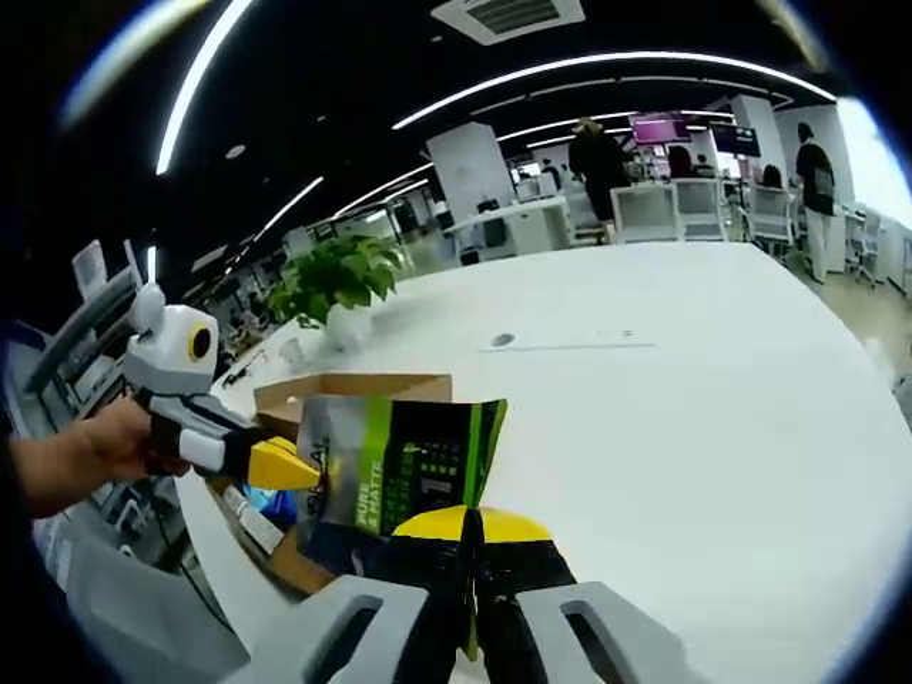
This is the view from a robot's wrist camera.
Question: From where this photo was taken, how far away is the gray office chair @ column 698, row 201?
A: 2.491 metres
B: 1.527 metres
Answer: B

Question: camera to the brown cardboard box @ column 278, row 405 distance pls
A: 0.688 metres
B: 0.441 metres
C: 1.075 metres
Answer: B

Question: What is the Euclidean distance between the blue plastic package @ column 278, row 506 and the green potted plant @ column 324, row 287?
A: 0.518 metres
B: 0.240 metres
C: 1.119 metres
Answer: A

